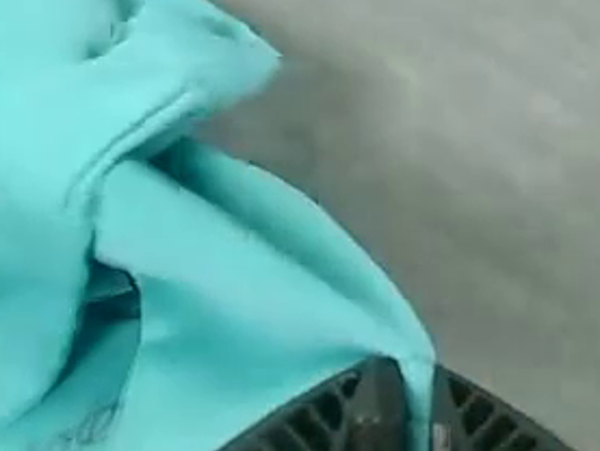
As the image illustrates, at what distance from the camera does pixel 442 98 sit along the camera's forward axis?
1.044 feet

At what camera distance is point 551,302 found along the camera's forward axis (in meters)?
0.32

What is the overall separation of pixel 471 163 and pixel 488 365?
6.7cm

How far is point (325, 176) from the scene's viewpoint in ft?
1.02

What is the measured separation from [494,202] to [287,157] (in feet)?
0.23

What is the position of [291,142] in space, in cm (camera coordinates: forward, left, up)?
(30.8, 0.3, 2.6)

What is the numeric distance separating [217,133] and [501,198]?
9.4 cm

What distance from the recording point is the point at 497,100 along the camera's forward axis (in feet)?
1.06

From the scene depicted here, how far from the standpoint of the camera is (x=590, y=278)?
32.6cm

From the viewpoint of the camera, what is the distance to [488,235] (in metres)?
0.32

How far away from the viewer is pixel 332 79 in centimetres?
31.1

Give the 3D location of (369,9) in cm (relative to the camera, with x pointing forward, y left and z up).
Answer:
(31.4, -2.2, 6.9)

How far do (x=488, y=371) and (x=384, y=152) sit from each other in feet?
0.26

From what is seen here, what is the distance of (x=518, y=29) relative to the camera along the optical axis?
1.063 ft

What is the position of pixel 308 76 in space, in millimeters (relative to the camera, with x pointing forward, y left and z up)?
(310, -3, 46)

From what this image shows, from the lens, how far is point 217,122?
30.3 centimetres
